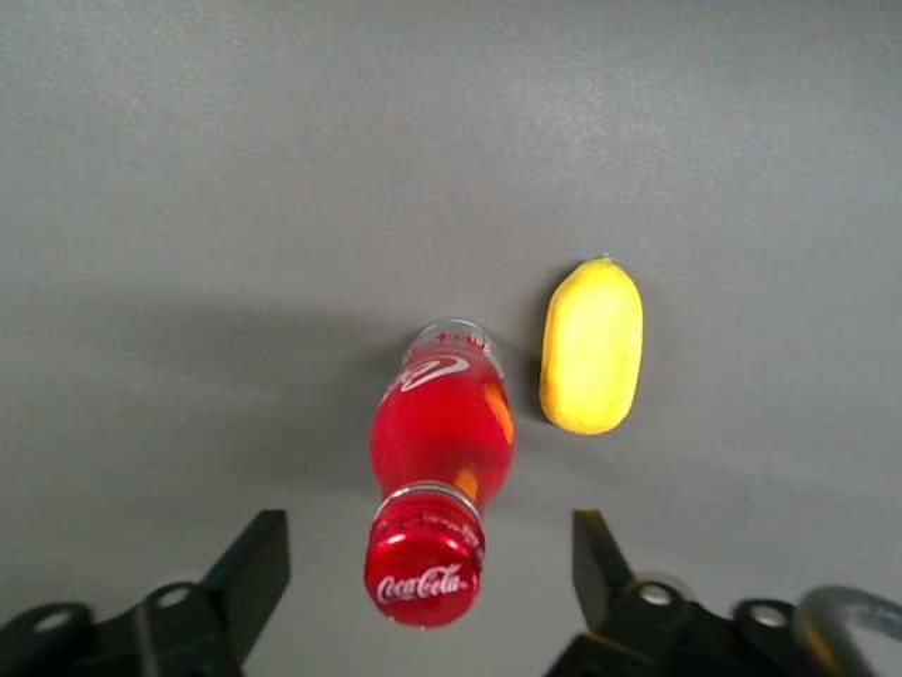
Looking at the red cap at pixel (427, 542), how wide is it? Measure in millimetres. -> 25 mm.
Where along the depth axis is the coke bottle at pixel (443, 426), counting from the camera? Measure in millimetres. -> 163 mm.
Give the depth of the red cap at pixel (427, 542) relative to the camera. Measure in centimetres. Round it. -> 12 cm.
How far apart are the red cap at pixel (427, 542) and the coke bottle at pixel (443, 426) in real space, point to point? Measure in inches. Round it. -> 2 in.
